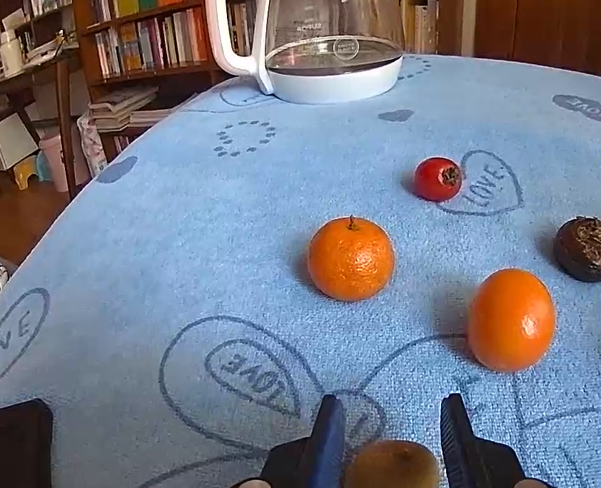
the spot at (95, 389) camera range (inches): 6.9
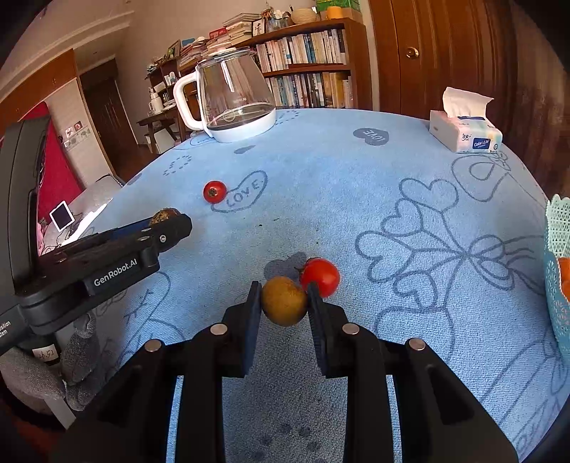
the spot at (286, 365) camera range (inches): 4.8
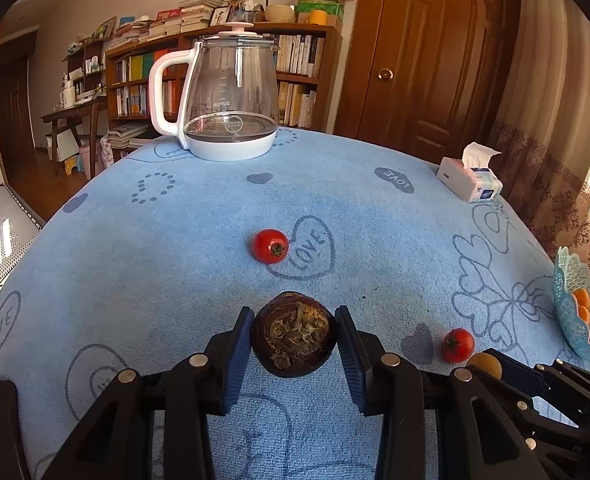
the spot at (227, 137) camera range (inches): 12.3
